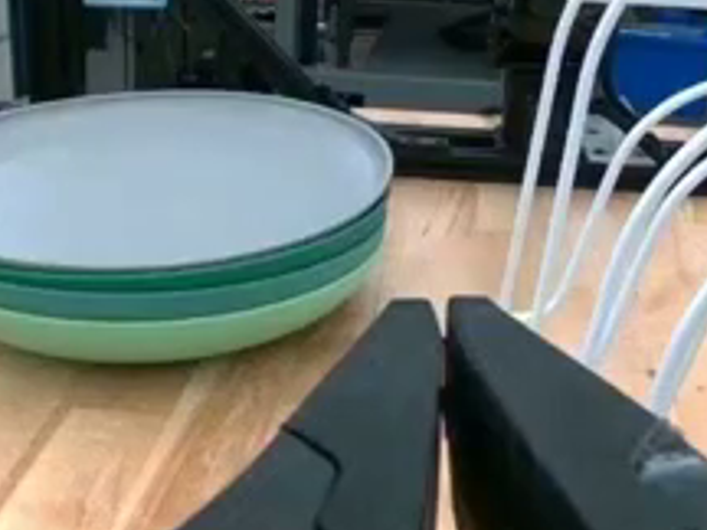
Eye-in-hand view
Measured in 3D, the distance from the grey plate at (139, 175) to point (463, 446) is 567 mm.
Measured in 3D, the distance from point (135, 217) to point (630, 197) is 360 mm.
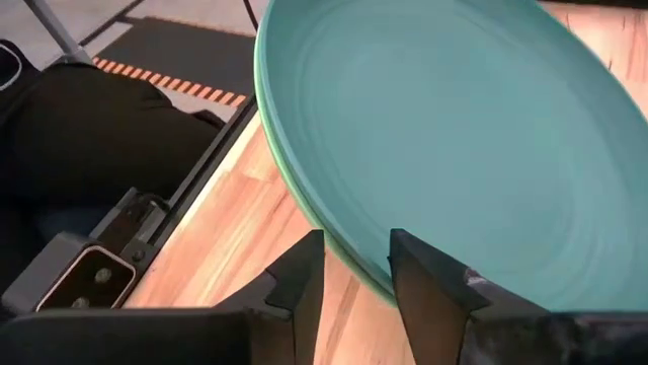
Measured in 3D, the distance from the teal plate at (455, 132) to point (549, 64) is 91 mm.
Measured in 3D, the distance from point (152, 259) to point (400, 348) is 180 mm.
